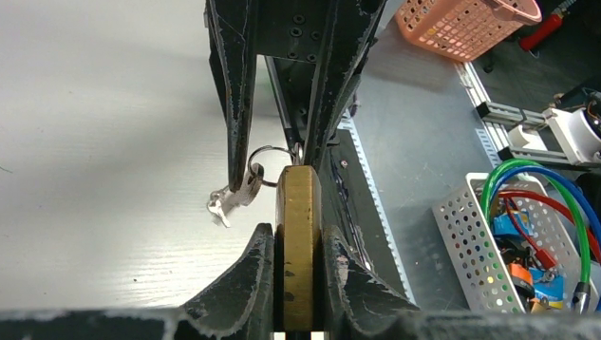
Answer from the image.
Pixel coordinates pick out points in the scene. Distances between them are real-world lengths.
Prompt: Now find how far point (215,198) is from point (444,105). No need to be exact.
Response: 55 cm.

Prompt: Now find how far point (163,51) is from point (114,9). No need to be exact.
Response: 8 cm.

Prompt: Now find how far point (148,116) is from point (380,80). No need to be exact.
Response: 43 cm.

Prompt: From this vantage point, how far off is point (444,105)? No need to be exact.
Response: 81 cm.

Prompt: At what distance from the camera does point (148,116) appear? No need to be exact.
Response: 46 cm.

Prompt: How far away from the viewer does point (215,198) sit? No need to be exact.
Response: 45 cm.

